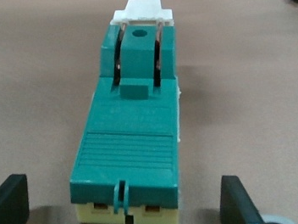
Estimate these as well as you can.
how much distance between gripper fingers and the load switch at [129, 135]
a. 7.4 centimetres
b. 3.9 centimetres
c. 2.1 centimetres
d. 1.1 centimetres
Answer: b.
